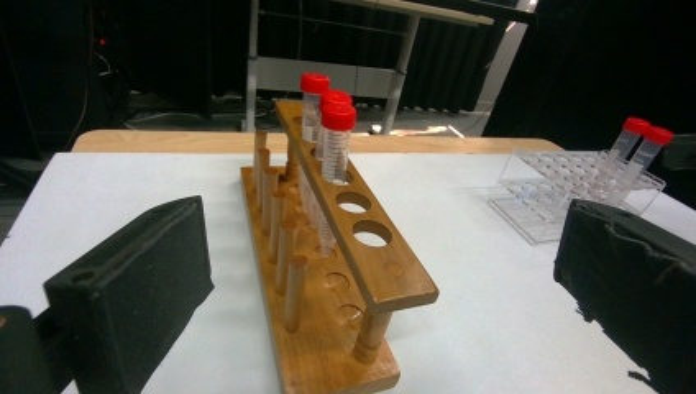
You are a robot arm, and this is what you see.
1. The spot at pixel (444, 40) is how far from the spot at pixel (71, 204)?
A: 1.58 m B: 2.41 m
B
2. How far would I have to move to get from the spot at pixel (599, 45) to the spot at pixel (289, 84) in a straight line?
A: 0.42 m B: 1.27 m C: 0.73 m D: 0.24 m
B
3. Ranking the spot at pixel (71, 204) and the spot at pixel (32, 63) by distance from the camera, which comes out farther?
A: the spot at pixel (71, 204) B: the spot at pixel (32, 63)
B
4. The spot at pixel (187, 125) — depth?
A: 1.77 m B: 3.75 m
A
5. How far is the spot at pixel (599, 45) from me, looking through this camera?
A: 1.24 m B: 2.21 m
A
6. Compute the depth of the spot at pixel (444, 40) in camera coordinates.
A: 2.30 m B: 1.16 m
A
